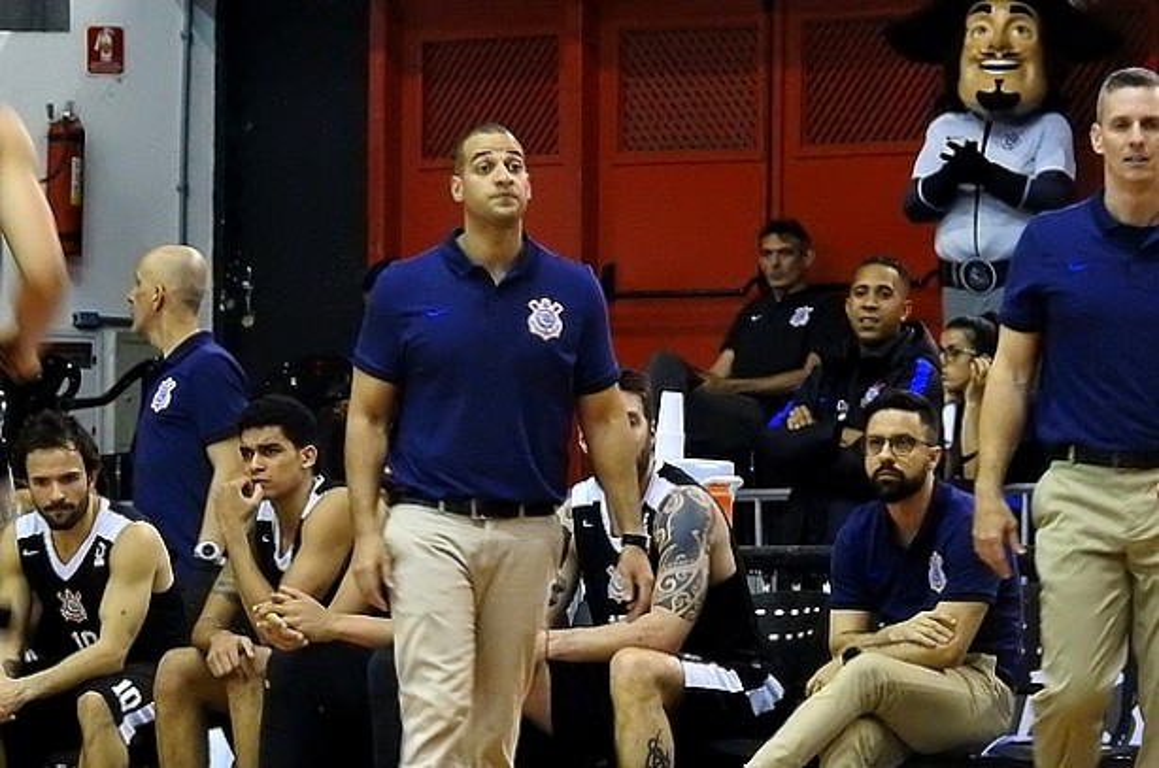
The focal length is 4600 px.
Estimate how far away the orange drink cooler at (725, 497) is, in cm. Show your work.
Edges: (731, 476), (731, 524)
Real size ≈ 18.8 cm
Apparent size = 524 − 476 = 48 px
Distance from the camera = focal length × real size / apparent size = 4600 × 18.8 / 48 = 1801.7 cm
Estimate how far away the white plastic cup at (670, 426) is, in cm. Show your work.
Edges: (670, 390), (670, 462)
Real size ≈ 29.9 cm
Apparent size = 462 − 390 = 72 px
Distance from the camera = focal length × real size / apparent size = 4600 × 29.9 / 72 = 1910.3 cm
